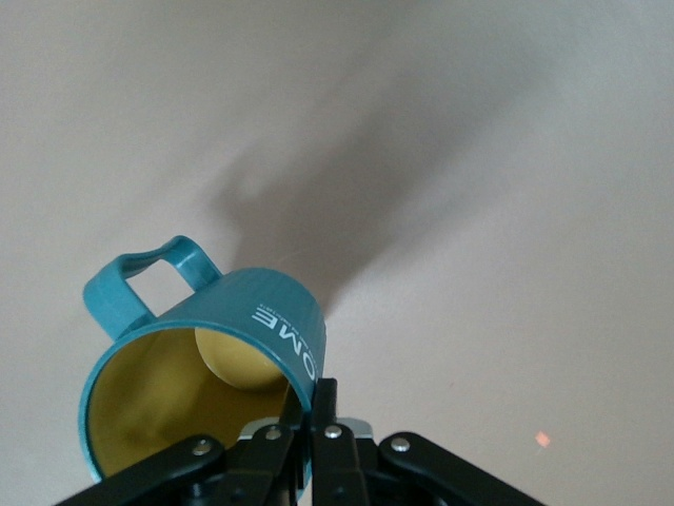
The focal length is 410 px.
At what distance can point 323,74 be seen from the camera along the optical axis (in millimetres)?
247

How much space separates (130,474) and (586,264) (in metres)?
0.278

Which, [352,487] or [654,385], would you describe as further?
[654,385]

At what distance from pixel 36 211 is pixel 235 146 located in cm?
13.9

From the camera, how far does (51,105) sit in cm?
25.1

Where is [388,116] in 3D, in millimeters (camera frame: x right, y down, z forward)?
(30, -85, 252)

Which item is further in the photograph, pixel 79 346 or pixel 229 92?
pixel 79 346

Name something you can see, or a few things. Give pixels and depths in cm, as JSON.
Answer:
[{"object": "cup", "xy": [201, 359], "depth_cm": 22.2}]

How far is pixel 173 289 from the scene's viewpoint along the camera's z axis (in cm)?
27.4

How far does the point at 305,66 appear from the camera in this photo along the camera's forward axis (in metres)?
0.247

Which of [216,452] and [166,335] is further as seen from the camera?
[166,335]

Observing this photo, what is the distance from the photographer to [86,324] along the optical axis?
10.97 inches

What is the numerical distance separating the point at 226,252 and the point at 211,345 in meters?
0.069

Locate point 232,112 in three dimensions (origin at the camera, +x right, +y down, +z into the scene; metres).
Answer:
(-0.066, -0.088, 0.252)

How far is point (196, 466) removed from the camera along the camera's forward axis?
0.103 meters

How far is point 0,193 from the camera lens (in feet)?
0.859

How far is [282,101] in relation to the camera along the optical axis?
250mm

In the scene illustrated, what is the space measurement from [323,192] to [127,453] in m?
0.173
